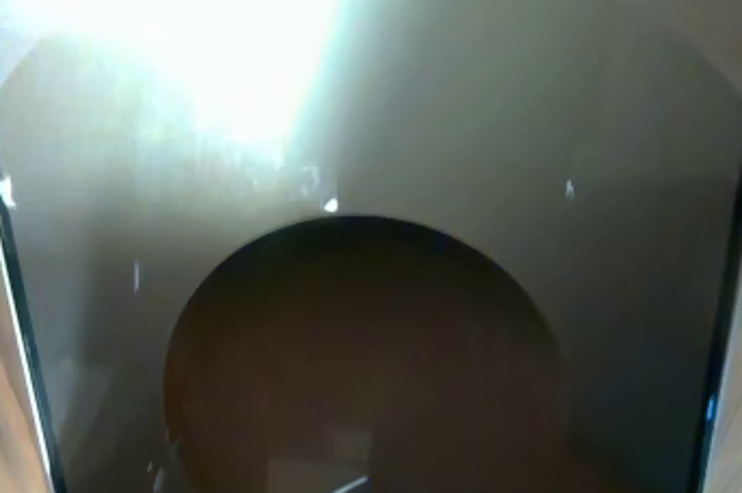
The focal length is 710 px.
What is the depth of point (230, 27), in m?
0.067
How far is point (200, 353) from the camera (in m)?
0.079
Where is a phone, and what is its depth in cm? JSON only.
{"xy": [368, 143], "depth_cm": 7.2}
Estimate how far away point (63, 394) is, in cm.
8.0
